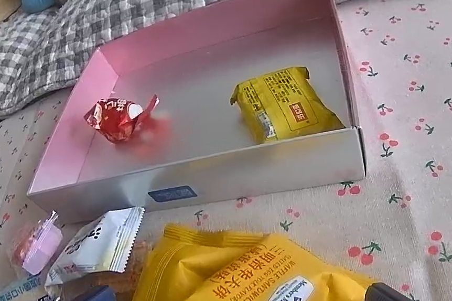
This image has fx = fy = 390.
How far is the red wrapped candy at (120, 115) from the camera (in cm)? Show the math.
Actual size ≈ 3.9 cm
Opposite edges: (120, 98), (122, 143)
Size in the image = √((122 − 120)² + (143 − 98)²) = 45 px
Distance = focal length × actual size / size in the image = 390 × 3.9 / 45 = 33.8 cm
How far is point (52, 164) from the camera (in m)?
0.308
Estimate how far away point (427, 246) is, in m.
0.192
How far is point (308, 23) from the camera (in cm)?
33.7
